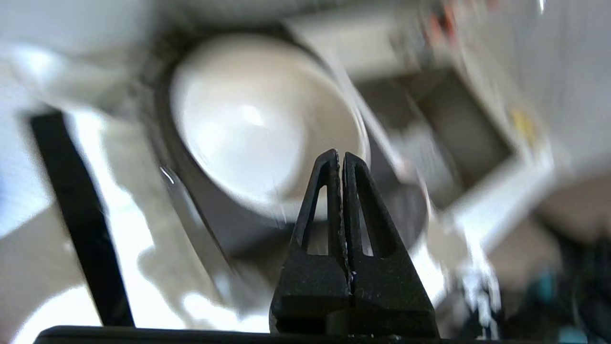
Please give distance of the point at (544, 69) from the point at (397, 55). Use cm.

41.3 cm

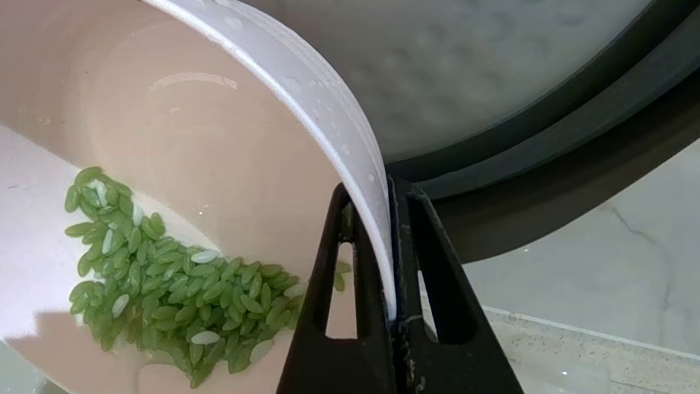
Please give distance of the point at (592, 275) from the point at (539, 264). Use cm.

4.4 cm

